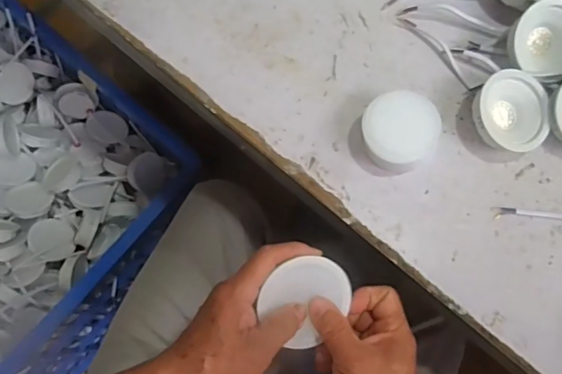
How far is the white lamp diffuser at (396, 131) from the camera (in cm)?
43.1
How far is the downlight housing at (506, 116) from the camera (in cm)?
43.7
